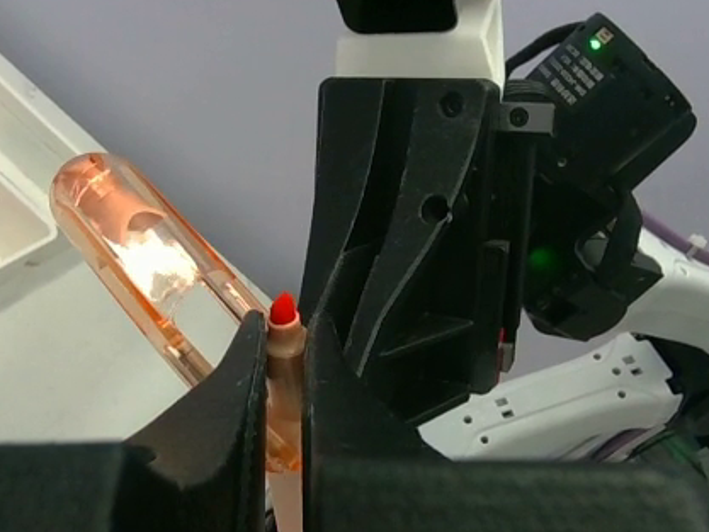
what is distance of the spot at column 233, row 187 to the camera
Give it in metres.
0.772 metres.
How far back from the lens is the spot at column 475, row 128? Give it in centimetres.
19.2 centimetres.
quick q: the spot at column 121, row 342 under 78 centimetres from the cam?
Yes.
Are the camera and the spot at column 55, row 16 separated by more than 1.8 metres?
No.
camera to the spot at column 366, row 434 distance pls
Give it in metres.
0.083 metres.
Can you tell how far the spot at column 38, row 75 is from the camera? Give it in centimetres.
76.7 centimetres.
